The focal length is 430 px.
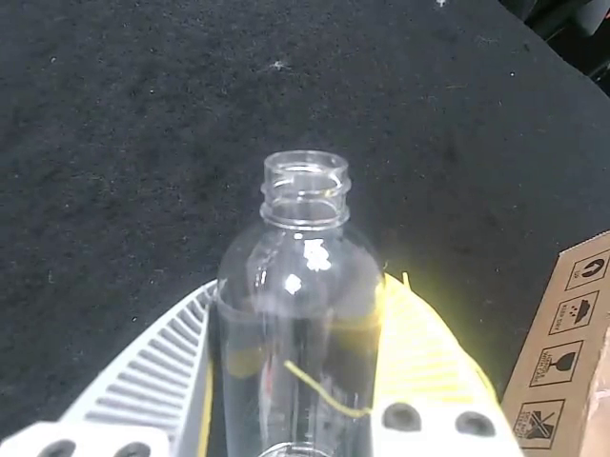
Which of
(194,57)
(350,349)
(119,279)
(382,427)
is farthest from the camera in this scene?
(194,57)

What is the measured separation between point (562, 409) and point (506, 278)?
0.255ft

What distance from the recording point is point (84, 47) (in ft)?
0.708

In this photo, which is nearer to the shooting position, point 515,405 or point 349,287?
point 349,287

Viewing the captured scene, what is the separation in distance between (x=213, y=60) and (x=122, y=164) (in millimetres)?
82

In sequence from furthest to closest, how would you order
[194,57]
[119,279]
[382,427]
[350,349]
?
1. [194,57]
2. [119,279]
3. [350,349]
4. [382,427]

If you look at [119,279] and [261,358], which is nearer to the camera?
[261,358]

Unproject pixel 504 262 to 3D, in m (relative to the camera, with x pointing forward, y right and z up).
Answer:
(0.249, 0.121, -0.022)

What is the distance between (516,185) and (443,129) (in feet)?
0.192

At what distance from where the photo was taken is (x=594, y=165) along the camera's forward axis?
31.3 cm

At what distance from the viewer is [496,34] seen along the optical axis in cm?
33.9

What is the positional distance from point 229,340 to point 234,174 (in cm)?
11.5

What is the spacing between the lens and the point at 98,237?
182mm

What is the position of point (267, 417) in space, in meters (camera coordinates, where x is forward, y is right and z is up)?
(0.115, -0.007, -0.051)

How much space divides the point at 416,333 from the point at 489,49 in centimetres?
29.5

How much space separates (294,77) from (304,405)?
0.193 metres

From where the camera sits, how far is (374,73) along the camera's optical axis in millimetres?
277

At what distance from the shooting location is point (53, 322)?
0.164 m

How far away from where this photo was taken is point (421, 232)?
23.8 cm

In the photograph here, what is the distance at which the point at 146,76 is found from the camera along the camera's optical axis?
221mm

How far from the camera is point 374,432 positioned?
77mm

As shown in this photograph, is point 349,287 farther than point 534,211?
No

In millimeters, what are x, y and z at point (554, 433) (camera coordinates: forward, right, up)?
(178, 107, -87)
